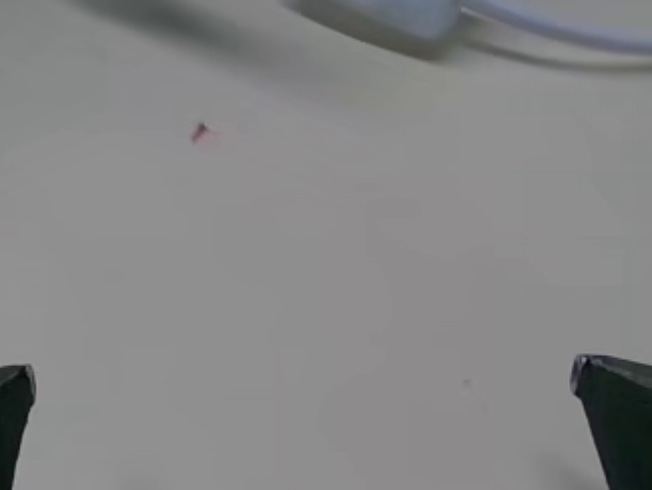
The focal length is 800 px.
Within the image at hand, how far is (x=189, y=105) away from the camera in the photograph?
22.9 centimetres

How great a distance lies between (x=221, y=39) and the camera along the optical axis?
247 mm

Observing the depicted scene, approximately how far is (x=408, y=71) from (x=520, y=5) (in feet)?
0.131

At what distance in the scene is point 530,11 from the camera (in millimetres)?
243

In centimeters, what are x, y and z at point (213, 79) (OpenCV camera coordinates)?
(-3.3, -4.8, 23.5)

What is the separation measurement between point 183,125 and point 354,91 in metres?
0.049

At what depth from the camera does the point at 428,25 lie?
23.7 cm

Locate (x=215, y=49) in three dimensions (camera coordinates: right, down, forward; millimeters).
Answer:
(-34, -59, 244)

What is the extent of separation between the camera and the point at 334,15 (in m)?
0.252

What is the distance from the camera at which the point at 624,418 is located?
0.310 ft

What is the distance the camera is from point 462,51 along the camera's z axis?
9.38 inches

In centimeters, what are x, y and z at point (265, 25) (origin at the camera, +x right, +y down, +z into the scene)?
(-1.9, -6.7, 25.0)

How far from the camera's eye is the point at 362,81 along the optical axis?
232mm

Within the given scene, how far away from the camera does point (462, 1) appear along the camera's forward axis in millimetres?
241
